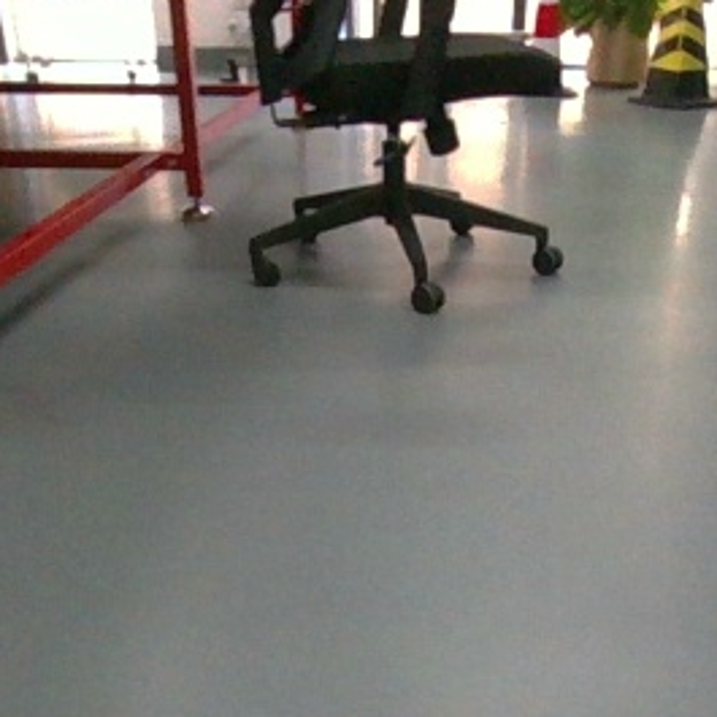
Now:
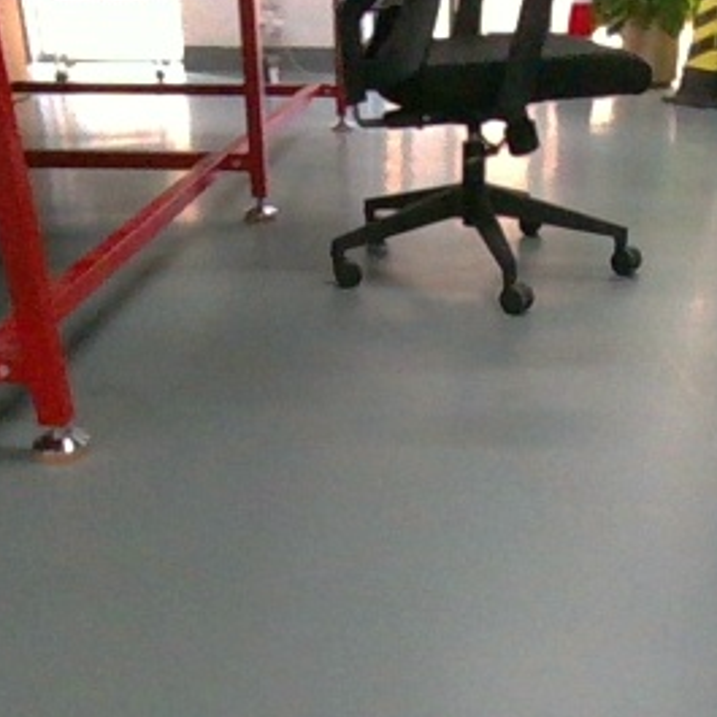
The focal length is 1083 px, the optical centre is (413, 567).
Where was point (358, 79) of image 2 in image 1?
[271, 79]
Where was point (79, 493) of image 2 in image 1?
out of view
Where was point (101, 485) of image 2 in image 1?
out of view
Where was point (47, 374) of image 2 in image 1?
out of view
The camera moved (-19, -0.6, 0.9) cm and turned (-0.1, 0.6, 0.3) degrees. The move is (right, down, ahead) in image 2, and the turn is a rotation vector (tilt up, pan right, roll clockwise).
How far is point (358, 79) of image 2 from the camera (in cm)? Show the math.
Same point in image 1: (271, 79)
Lens distortion: small
With the camera's turn undone = (271, 79) rotated by (0.1, -0.6, -0.3) degrees = (257, 77)
Shift in x = 257 − 358 = -101 px
Pixels from centre = 257 − 413 = -156 px
Depth = (focal length × move right − pixels from centre × move ahead) / shift = (1083 × (-19) − (-156) × 0.9) / (-101) = (-20577 − (-140.4)) / (-101) = -20436.6 / (-101) = 202.3 cm
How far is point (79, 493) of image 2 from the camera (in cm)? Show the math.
Same point in image 1: out of view, so can't triangulate
Estimated depth ≈ 141.0 cm
